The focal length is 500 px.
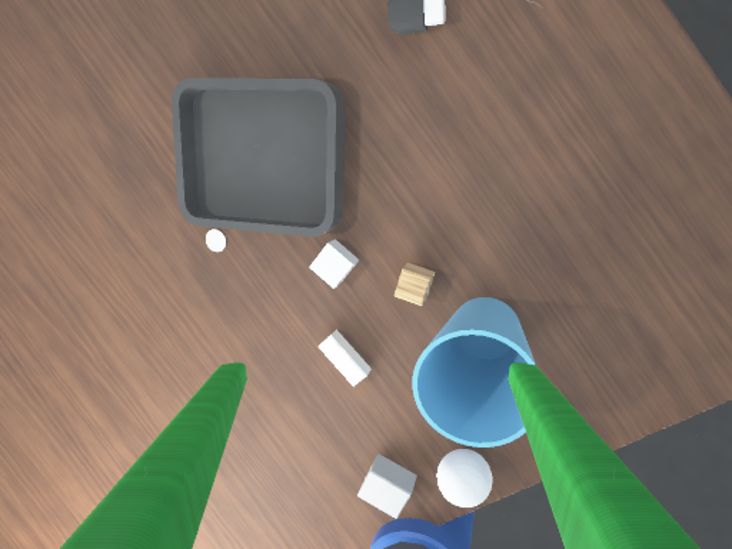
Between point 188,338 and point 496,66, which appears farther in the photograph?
point 188,338

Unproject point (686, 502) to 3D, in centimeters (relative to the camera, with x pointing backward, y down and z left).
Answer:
(-102.5, 47.1, -66.3)

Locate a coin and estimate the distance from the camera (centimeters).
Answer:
(216, 240), 43.6 centimeters

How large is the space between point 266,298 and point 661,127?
324mm

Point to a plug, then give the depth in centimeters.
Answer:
(415, 15), 33.0 centimeters

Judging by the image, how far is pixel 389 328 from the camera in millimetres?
412

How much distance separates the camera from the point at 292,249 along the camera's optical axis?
0.420 m

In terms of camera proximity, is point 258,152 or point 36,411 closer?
point 258,152

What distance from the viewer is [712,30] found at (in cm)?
82.1

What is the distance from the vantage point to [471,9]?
1.106 ft

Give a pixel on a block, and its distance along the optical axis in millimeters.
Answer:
(415,283), 372 millimeters

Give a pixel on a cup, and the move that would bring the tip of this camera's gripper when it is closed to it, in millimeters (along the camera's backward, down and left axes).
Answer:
(473, 375), offset (-251, 52, -78)

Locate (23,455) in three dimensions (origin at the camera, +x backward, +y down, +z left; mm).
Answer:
(-585, 213, 404)

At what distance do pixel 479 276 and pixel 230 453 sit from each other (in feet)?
1.003

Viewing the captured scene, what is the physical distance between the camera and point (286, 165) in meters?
0.399

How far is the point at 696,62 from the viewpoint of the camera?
30.9cm

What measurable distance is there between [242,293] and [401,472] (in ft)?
0.691

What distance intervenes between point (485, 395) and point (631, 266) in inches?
5.38

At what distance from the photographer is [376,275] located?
404 mm

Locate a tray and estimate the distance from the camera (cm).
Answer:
[259, 153], 40.3 cm

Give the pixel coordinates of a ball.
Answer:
[463, 478]

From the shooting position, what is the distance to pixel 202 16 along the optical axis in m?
0.392

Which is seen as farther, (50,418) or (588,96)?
(50,418)
